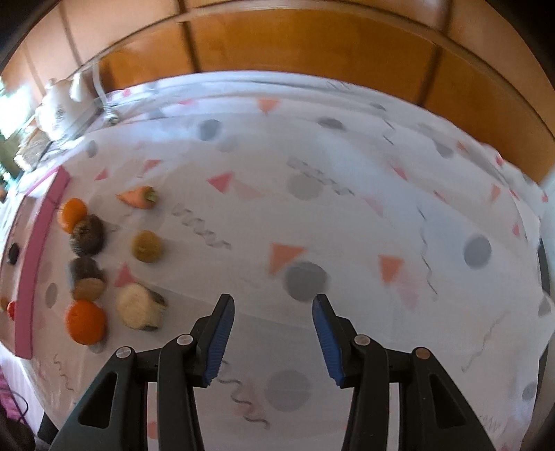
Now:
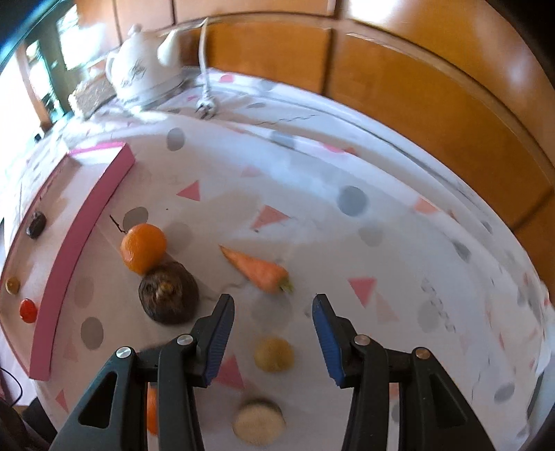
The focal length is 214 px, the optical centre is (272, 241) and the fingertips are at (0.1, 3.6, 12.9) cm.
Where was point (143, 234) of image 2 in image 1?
[71, 206]
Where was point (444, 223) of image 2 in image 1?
[295, 109]
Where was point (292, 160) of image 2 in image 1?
[163, 125]
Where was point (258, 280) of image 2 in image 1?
[136, 203]
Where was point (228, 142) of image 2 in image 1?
[122, 133]
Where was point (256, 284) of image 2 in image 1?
[138, 207]
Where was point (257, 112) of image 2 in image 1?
[148, 107]
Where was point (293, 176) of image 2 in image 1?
[167, 134]
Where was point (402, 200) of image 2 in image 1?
[251, 111]
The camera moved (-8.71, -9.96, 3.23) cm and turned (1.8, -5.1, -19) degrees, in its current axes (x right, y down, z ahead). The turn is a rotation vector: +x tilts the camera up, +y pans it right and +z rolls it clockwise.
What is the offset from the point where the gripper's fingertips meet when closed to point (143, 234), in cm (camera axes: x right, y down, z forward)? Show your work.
Match in image 1: (71, 206)
Lens distortion: too large to triangulate
Depth ≈ 13.8 cm
Right of the camera ≈ -9.6 cm
Down from the camera ≈ -0.5 cm
From the fingertips = (right, down, depth) − fingertips = (-9.6, -0.5, 13.8) − (0.1, 3.6, 12.9) = (-9.7, -4.1, 0.9) cm
Would closing now pinch that exact spot? no
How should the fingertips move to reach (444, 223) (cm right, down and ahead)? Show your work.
Match in image 1: (295, 109)
Lens distortion: too large to triangulate
Depth ≈ 16.3 cm
Right of the camera ≈ 17.2 cm
Down from the camera ≈ -1.8 cm
From the fingertips = (right, down, depth) − fingertips = (17.2, -1.8, 16.3) − (0.1, 3.6, 12.9) = (17.1, -5.4, 3.4) cm
Would closing now pinch that exact spot? no
